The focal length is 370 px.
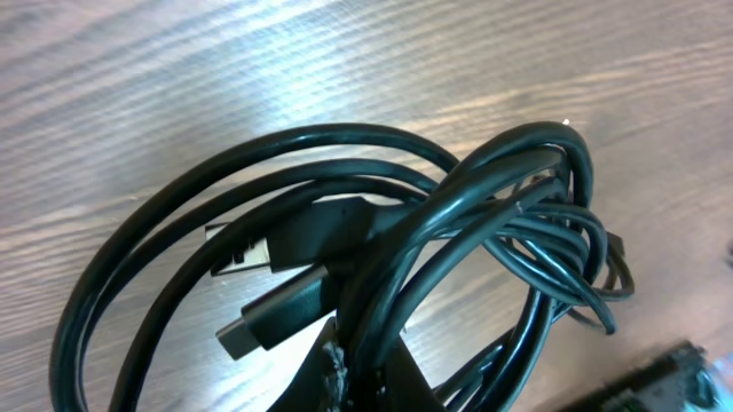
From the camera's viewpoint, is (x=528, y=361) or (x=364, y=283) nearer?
(x=364, y=283)

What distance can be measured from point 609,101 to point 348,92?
0.269 metres

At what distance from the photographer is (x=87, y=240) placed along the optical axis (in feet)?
0.829

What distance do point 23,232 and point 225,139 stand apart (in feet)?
0.464

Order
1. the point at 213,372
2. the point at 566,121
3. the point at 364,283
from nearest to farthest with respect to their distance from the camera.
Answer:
the point at 364,283, the point at 213,372, the point at 566,121

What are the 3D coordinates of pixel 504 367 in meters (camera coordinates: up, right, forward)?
(-0.060, 0.051, 0.138)

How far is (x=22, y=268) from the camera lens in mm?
244

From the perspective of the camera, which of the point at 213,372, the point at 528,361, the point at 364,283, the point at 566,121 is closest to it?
the point at 364,283

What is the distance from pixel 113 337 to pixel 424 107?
29.6 cm

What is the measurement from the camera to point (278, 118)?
10.87 inches

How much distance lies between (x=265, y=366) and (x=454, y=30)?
321 mm

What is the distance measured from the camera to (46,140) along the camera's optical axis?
23.5 centimetres

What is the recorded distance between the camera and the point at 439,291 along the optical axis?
0.349 metres

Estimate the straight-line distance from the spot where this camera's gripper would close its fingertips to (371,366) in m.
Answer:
0.016

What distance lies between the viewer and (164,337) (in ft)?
0.919

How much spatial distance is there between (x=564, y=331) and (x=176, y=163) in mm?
417

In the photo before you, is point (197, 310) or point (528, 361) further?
point (197, 310)

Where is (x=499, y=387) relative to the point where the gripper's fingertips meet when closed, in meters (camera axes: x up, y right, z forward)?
(-0.033, 0.050, 0.041)

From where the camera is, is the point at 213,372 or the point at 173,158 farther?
the point at 213,372

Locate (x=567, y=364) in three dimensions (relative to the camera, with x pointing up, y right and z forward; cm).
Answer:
(-17.9, 22.7, 42.0)

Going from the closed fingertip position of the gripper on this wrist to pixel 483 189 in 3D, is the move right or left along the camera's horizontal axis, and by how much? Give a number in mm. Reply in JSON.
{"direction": "right", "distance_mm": 29}

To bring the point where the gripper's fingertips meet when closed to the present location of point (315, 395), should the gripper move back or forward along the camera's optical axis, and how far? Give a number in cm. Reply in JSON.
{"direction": "back", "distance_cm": 3.6}

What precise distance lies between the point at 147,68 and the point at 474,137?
25.7 cm

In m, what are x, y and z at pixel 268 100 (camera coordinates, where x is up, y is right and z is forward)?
(0.078, -0.073, 0.272)

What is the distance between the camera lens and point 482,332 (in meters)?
0.374

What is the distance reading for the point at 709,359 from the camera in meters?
0.502

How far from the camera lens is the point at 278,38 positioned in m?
0.266
